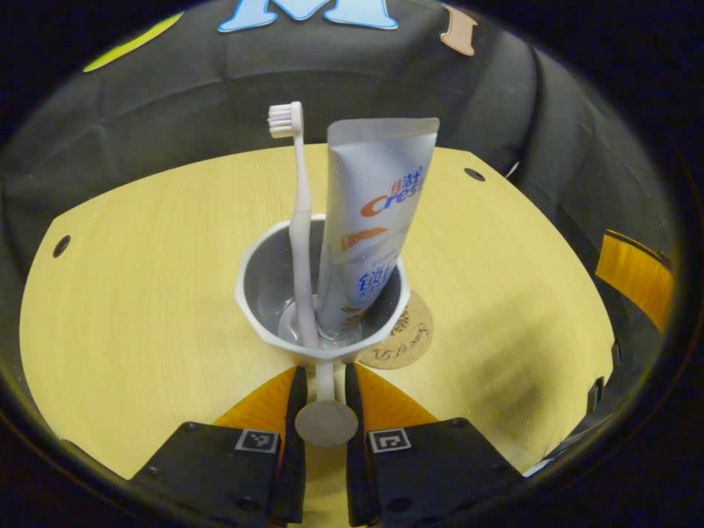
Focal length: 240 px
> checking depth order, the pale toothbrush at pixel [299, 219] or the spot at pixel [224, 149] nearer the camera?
the pale toothbrush at pixel [299, 219]
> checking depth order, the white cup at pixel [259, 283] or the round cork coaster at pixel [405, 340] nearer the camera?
the white cup
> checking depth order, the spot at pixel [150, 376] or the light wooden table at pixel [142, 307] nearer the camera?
the spot at pixel [150, 376]
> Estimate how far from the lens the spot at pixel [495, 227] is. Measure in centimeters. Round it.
33 centimeters
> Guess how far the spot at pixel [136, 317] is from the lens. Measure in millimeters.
162 millimeters
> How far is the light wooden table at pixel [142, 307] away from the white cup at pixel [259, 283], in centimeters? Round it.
18 centimeters
